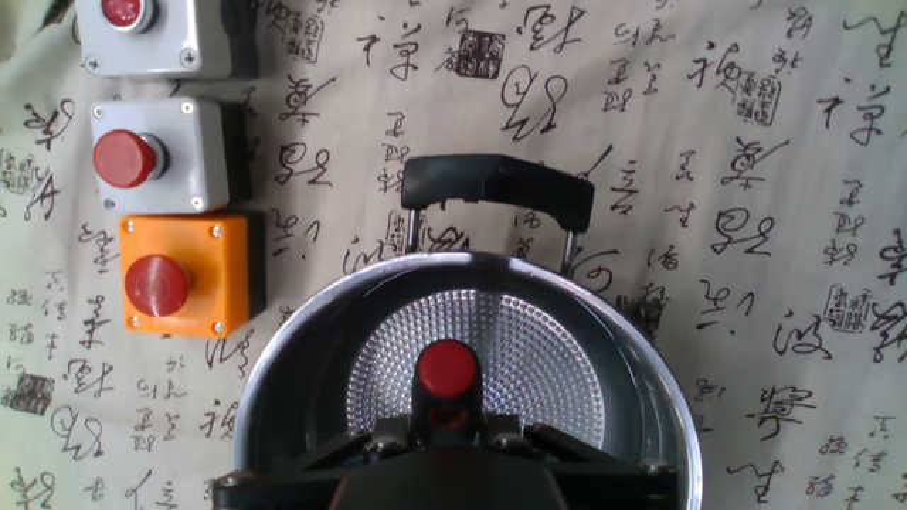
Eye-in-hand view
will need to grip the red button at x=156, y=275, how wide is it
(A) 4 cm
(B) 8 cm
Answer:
(A)
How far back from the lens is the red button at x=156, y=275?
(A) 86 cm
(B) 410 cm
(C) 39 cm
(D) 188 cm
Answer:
(C)
